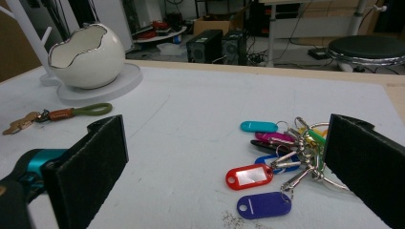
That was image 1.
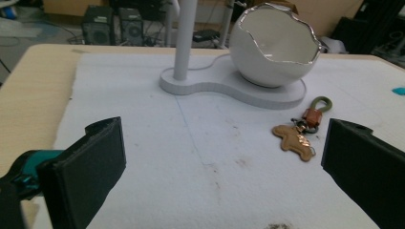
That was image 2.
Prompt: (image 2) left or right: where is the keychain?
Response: Right.

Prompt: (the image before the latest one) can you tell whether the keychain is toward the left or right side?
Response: Left.

